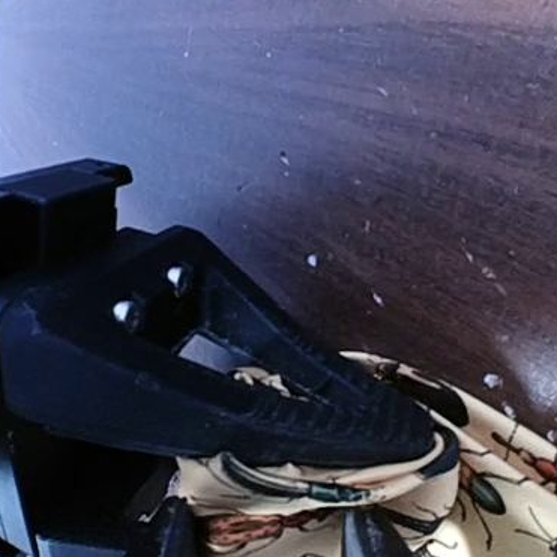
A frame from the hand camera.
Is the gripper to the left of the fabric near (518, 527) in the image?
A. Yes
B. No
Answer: A. Yes
